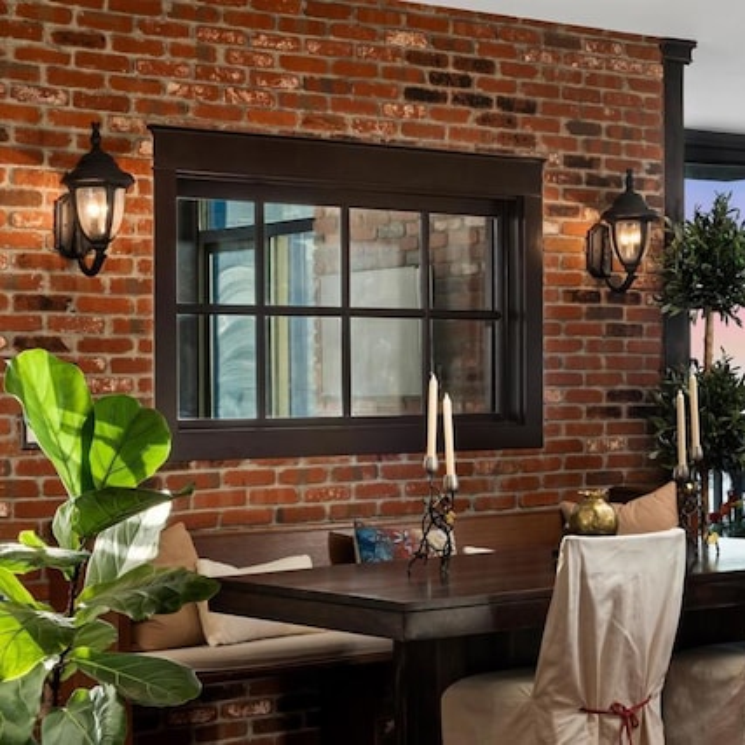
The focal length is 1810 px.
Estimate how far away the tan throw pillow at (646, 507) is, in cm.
695.7
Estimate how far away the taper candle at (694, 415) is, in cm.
576.2
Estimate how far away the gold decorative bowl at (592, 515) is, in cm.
542.6
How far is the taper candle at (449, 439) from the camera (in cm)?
517.2
